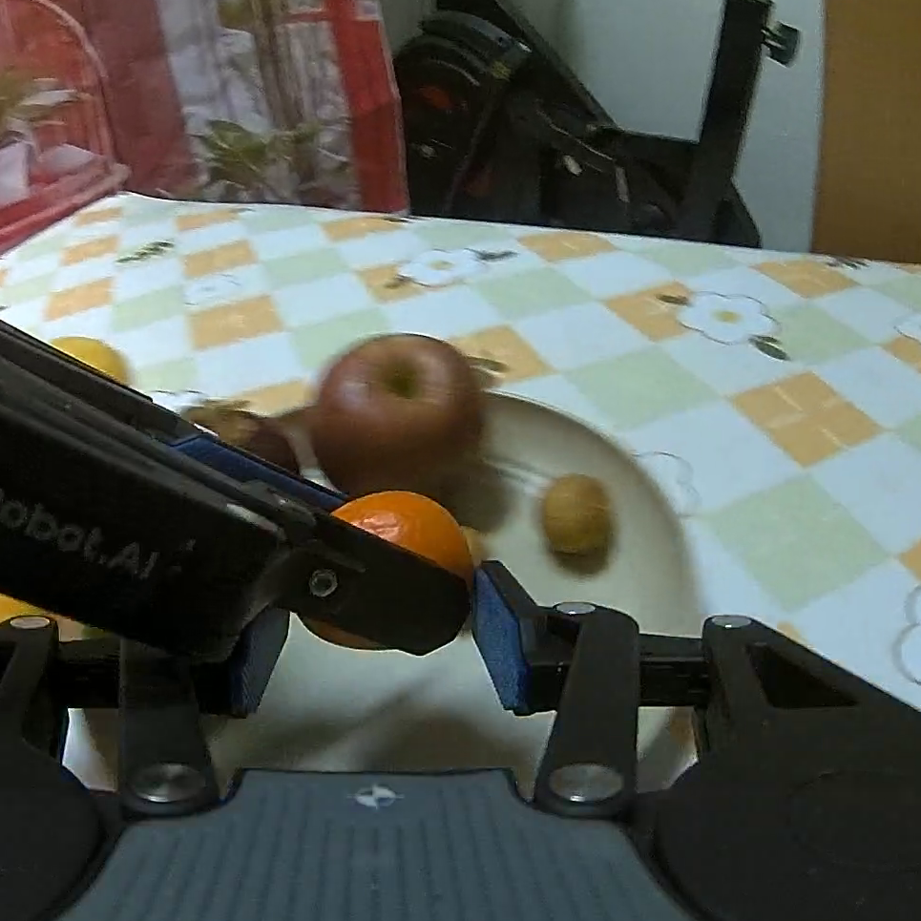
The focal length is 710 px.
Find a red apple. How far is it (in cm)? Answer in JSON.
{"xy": [398, 413], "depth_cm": 22.7}
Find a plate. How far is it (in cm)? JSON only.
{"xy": [334, 706], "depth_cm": 19.7}
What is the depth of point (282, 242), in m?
0.510
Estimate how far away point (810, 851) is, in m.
0.039
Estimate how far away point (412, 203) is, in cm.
139.4
